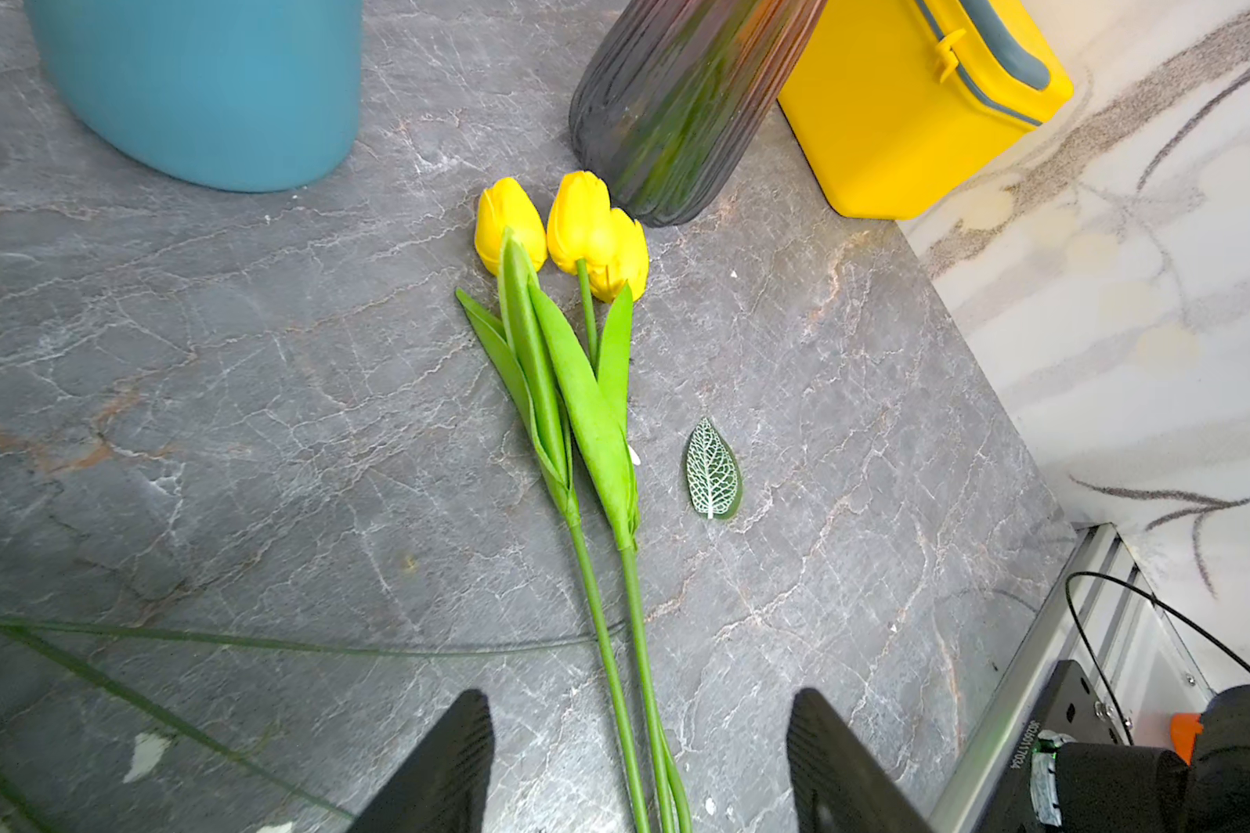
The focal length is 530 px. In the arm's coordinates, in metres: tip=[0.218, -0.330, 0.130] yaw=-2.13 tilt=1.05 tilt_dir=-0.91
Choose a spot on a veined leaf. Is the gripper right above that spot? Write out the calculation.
Veined leaf: at (712, 472)
Going straight down, the gripper lands at: (461, 717)
Offset right in the picture ≈ 0.117 m
Offset up in the picture ≈ 0.110 m
Picture right, in the arm's axes = (cos(yaw), sin(yaw)) = (cos(-2.13), sin(-2.13)) = (-0.531, -0.848)
Picture up, in the arm's axes = (-sin(yaw), cos(yaw)) = (0.848, -0.531)
Move = offset right × picture right + offset up × picture up = 0.117 × (-0.531, -0.848) + 0.110 × (0.848, -0.531) = (0.031, -0.158) m
Target = tip + move = (0.218, -0.330) + (0.031, -0.158) = (0.249, -0.488) m
Distance to move = √(0.031² + (-0.158)²) = 0.161 m
Lined up (within 0.02 m)? 0.161 ≥ 0.02, so no
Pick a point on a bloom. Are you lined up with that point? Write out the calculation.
Bloom: at (623, 270)
Going straight down, the gripper lands at: (461, 717)
Offset right in the picture ≈ 0.044 m
Offset up in the picture ≈ 0.187 m
Picture right, in the arm's axes = (cos(yaw), sin(yaw)) = (cos(-2.13), sin(-2.13)) = (-0.531, -0.848)
Picture up, in the arm's axes = (-sin(yaw), cos(yaw)) = (0.848, -0.531)
Move = offset right × picture right + offset up × picture up = 0.044 × (-0.531, -0.848) + 0.187 × (0.848, -0.531) = (0.135, -0.137) m
Target = tip + move = (0.218, -0.330) + (0.135, -0.137) = (0.353, -0.467) m
Distance to move = √(0.135² + (-0.137)²) = 0.192 m
Lined up (within 0.02 m)? 0.192 ≥ 0.02, so no
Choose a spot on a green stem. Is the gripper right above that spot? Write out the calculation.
Green stem: at (576, 531)
Going straight down, the gripper lands at: (461, 717)
Offset right in the picture ≈ 0.035 m
Offset up in the picture ≈ 0.064 m
Picture right, in the arm's axes = (cos(yaw), sin(yaw)) = (cos(-2.13), sin(-2.13)) = (-0.531, -0.848)
Picture up, in the arm's axes = (-sin(yaw), cos(yaw)) = (0.848, -0.531)
Move = offset right × picture right + offset up × picture up = 0.035 × (-0.531, -0.848) + 0.064 × (0.848, -0.531) = (0.036, -0.064) m
Target = tip + move = (0.218, -0.330) + (0.036, -0.064) = (0.254, -0.394) m
Distance to move = √(0.036² + (-0.064)²) = 0.073 m
Lined up (within 0.02 m)? 0.073 ≥ 0.02, so no
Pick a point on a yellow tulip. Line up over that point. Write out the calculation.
Yellow tulip: at (508, 207)
Going straight down, the gripper lands at: (461, 717)
Offset right in the picture ≈ -0.017 m, ignoring height (the point only appears right of the landing spot because of the viewpoint)
Offset up in the picture ≈ 0.192 m
Picture right, in the arm's axes = (cos(yaw), sin(yaw)) = (cos(-2.13), sin(-2.13)) = (-0.531, -0.848)
Picture up, in the arm's axes = (-sin(yaw), cos(yaw)) = (0.848, -0.531)
Move = offset right × picture right + offset up × picture up = -0.017 × (-0.531, -0.848) + 0.192 × (0.848, -0.531) = (0.172, -0.088) m
Target = tip + move = (0.218, -0.330) + (0.172, -0.088) = (0.390, -0.418) m
Distance to move = √(0.172² + (-0.088)²) = 0.193 m
Lined up before the move (within 0.02 m)? 0.193 ≥ 0.02, so no
